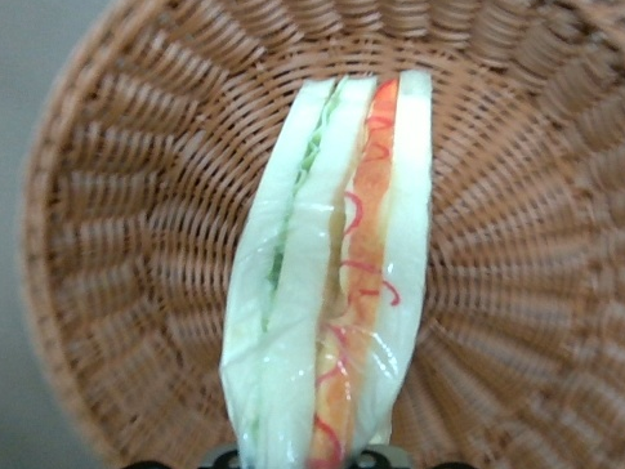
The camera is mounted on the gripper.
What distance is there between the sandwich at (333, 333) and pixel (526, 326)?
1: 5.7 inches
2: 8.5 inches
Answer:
1
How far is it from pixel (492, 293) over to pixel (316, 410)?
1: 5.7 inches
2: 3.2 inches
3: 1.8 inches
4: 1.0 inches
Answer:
1
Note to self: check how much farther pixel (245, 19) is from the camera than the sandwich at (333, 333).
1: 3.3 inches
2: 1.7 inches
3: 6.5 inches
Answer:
1
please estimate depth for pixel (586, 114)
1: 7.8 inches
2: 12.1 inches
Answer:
1
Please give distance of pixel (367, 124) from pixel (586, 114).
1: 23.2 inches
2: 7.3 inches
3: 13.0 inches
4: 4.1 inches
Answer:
4
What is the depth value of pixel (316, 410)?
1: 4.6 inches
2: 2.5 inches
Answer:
1
